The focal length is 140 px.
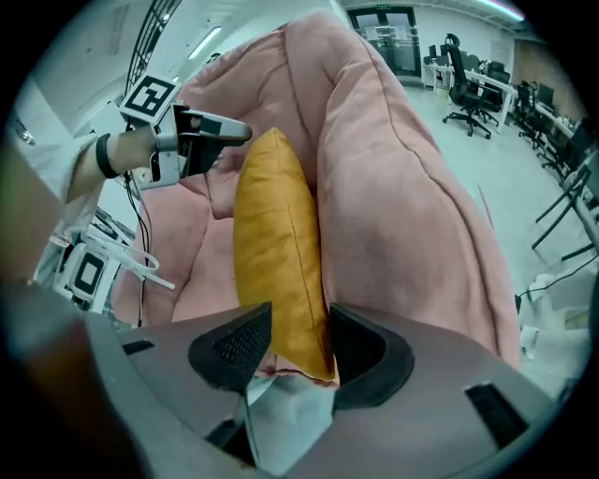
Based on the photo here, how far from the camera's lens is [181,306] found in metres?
0.24

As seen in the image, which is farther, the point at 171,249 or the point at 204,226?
the point at 204,226

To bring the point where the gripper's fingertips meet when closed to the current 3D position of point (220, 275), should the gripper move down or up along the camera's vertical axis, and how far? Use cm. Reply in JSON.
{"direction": "down", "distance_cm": 3.7}

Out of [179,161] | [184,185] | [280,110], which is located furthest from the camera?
[184,185]

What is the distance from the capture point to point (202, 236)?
0.35 m

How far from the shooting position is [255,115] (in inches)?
11.55

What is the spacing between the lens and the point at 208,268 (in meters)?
0.30

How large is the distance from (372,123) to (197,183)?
48.3 cm

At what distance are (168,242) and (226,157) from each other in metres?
0.28

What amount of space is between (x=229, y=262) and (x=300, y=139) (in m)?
0.33

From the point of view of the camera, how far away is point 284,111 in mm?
270

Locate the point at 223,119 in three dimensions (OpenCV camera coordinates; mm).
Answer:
(-104, -161, 146)

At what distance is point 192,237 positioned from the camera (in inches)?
12.80

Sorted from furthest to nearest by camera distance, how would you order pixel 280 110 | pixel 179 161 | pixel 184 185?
pixel 184 185, pixel 280 110, pixel 179 161

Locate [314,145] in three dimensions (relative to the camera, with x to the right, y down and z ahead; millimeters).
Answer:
(35, -201, 278)

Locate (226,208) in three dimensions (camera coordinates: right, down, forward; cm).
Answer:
(-22.1, -8.7, 40.0)

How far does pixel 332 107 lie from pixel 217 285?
1.274ft

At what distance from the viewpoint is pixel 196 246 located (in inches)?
12.92

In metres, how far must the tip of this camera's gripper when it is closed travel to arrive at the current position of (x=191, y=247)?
0.34

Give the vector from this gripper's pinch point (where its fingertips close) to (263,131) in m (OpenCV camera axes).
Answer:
(-0.084, -0.324, 0.201)

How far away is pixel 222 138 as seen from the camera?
0.542ft

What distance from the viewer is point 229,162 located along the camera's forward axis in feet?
1.21

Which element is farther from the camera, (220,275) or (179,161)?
(220,275)

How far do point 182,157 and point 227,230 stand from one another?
0.25 metres

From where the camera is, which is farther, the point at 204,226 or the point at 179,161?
the point at 204,226

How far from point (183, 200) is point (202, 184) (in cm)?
8.4
